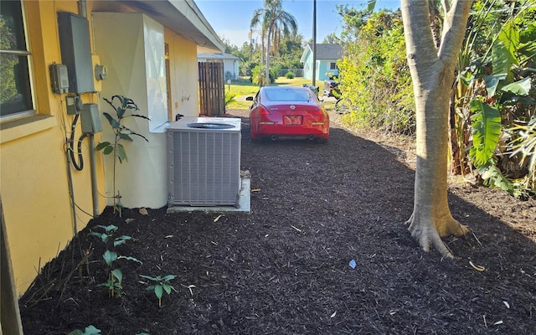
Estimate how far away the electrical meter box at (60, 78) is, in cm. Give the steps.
Edge pixels: (58, 63), (61, 94)
Actual size: about 27.4 cm
Apparent size = sqrt((61 - 58)^2 + (94 - 63)^2) = 31 px
Focal length: about 370 px
Depth = focal length * actual size / apparent size = 370 * 27.4 / 31 = 327.0 cm
